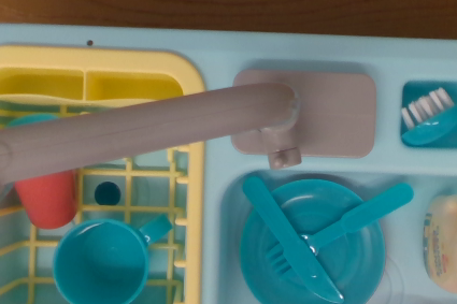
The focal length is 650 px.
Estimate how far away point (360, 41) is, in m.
0.392
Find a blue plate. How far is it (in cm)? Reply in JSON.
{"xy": [313, 203], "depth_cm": 44.6}
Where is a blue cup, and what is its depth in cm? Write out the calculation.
Pixel: (102, 255)
Opposite edges: (53, 268), (148, 264)
Size in the image = √((148 − 53)² + (268 − 264)²) = 95 px
Physical size ≈ 5.8 cm
Distance = focal length × physical size ÷ size in the image = 650 × 5.8 ÷ 95 = 39.7 cm
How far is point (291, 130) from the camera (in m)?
0.342
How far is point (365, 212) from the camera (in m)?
0.439
